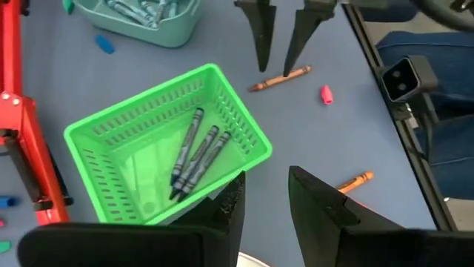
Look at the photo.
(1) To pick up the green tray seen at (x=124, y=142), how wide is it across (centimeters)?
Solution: 15.2 cm
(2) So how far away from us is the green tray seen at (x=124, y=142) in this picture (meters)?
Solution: 0.258 m
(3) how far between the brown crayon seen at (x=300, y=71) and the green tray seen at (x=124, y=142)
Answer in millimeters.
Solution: 230 mm
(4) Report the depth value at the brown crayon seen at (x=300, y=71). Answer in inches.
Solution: 12.3 in
